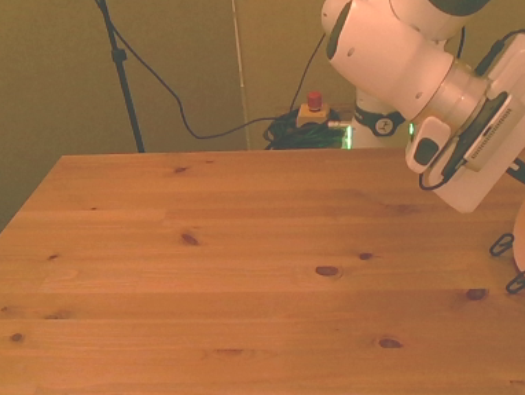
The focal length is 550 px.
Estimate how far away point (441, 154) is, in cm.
62.0
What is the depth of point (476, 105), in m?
0.584
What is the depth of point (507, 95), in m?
0.601
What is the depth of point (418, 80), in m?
0.585
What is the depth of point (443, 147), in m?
0.610
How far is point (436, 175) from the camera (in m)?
0.630
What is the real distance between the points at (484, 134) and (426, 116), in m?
0.074
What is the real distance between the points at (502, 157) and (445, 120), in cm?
8.5
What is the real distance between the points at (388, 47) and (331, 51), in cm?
6.5
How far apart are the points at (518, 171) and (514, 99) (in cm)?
8.4
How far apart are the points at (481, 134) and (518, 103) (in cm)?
5.0
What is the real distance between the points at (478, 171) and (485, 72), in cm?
11.1
